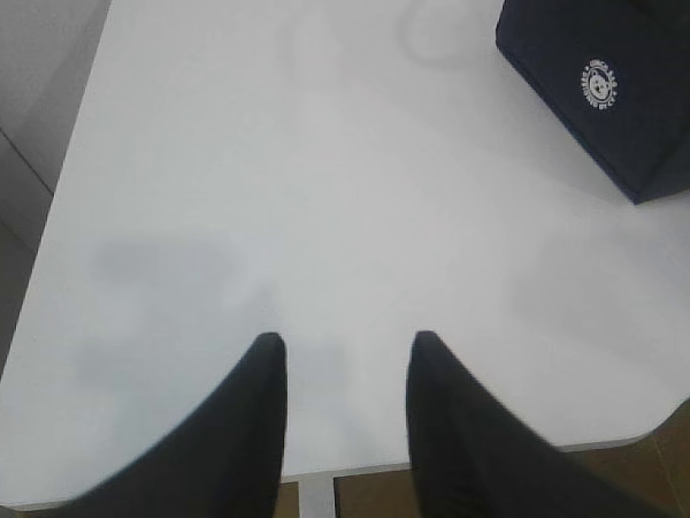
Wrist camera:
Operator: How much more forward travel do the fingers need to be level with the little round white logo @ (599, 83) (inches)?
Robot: Something like 12.0 in.
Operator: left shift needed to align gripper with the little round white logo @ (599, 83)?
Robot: Nope
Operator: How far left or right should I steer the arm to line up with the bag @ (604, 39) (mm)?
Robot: Roughly 175 mm to the right.
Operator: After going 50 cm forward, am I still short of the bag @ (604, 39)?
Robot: Nope
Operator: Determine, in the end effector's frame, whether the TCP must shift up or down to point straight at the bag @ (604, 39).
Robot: It's up.
